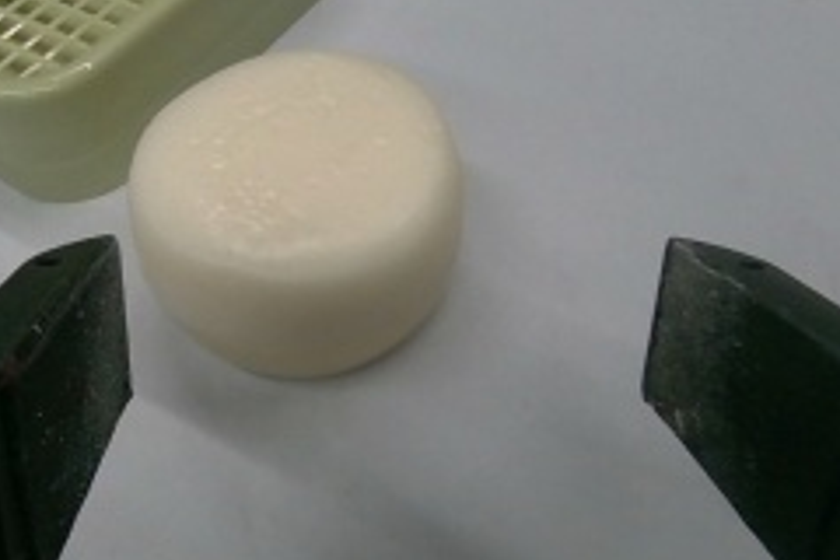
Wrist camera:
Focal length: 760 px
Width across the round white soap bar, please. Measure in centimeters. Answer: Around 6 cm
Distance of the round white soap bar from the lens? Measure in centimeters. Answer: Around 14 cm
